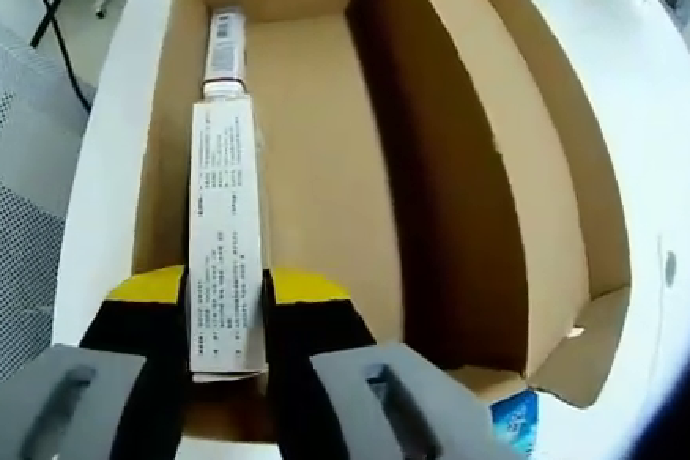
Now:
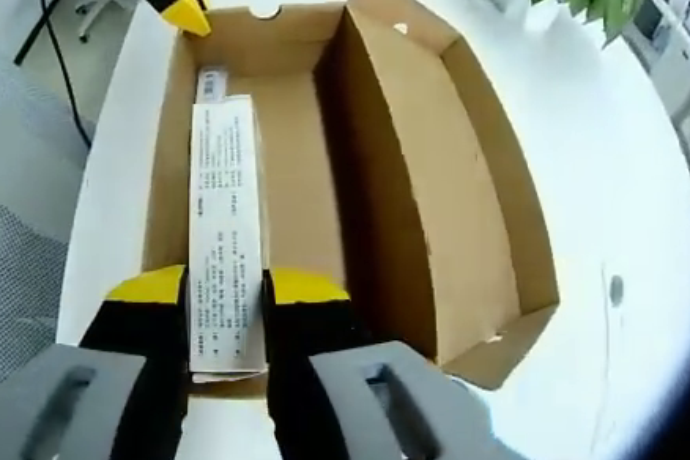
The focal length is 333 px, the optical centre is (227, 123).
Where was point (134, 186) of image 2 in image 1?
[141, 152]
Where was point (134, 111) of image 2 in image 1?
[141, 67]
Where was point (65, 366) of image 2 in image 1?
on the gripper
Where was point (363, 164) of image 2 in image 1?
[415, 113]
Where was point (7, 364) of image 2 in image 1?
[5, 362]
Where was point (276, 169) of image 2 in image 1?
[309, 123]
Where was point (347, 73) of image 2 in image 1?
[387, 6]
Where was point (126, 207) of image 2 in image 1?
[132, 177]
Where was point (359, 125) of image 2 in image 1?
[408, 65]
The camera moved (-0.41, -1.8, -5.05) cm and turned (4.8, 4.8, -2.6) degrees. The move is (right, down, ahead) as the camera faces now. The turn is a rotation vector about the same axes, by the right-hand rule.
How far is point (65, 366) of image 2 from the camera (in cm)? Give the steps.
Match in image 1: it moves with the camera, so can't triangulate
Depth ≈ 5.1 cm
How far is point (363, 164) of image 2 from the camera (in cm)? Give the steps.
Match in image 1: (415, 113)
Lens distortion: too large to triangulate
Depth ≈ 24.6 cm
